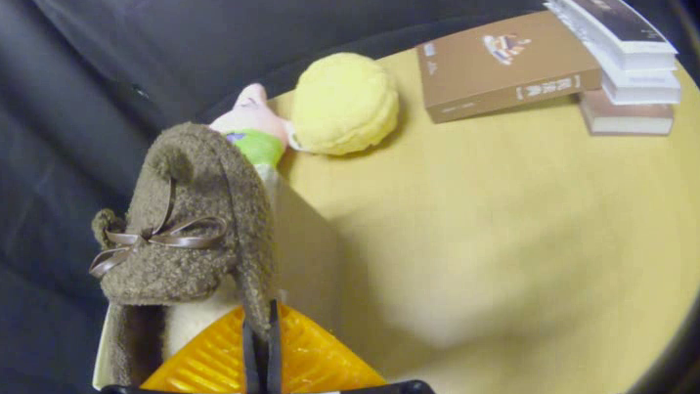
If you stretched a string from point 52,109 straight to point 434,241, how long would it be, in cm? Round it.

89 cm

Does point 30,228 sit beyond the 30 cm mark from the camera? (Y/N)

Y

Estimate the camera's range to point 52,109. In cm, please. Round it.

51 cm

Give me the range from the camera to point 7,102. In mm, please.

392 mm

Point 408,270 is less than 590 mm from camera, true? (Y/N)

Y

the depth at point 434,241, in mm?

369 mm

